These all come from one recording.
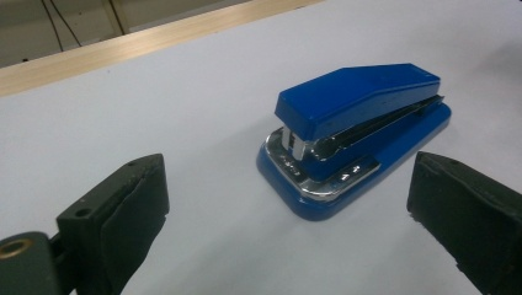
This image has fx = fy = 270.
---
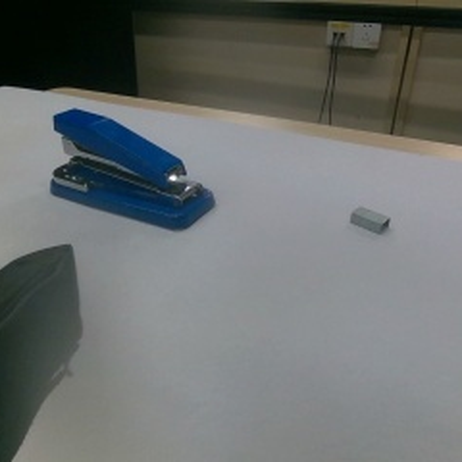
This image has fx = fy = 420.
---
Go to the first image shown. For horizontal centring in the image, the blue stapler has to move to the left.
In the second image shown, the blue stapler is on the left.
